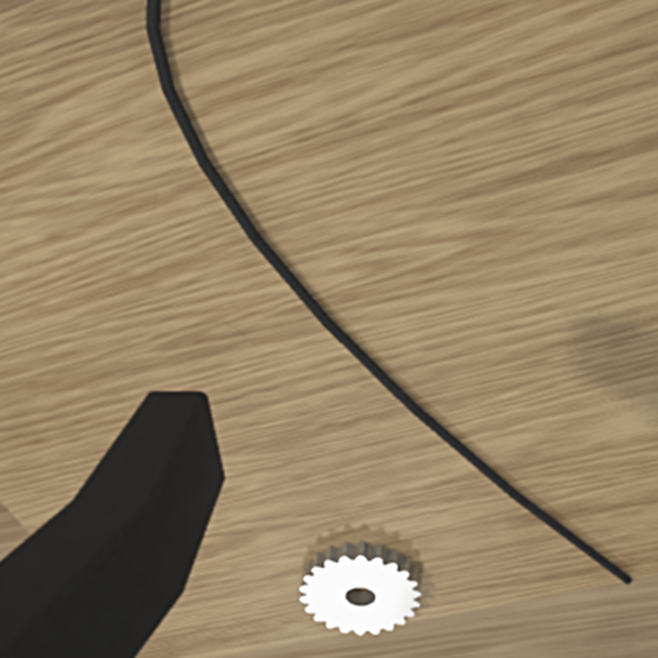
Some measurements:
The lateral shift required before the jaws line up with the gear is 25 millimeters left.
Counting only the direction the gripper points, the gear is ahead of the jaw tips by 92 millimeters.
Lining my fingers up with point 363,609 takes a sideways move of 27 millimeters left.
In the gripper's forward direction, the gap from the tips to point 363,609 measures 92 millimeters.
